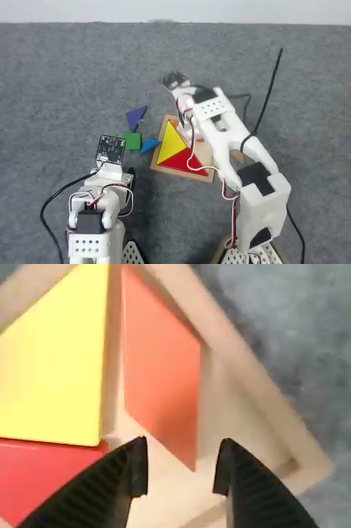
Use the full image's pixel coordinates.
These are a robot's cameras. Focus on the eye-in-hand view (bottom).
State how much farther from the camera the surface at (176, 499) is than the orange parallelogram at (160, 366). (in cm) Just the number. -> 2.3
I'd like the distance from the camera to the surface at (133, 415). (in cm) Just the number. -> 13.4
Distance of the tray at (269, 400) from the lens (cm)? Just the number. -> 13.2
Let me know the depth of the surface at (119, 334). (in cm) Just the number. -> 12.5
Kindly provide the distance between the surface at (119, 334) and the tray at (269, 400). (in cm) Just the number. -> 5.7
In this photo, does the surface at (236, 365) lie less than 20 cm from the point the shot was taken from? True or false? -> true
